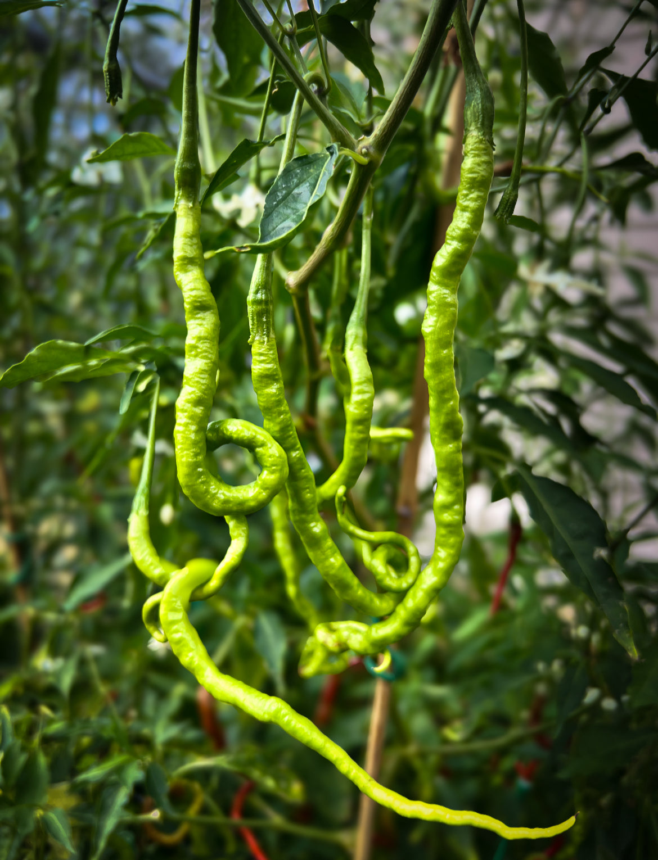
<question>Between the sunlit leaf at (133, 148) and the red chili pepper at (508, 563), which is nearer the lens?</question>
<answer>It looks like the sunlit leaf is nearer.</answer>
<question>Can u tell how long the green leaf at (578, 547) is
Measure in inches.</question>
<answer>About 3.9 in, I think.</answer>
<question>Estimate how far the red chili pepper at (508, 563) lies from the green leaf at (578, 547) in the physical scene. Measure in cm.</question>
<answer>Around 15.5 cm.</answer>
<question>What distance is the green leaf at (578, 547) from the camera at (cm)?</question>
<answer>I'd estimate 34.7 cm.</answer>
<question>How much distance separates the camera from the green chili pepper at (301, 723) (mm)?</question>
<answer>289 mm, roughly.</answer>
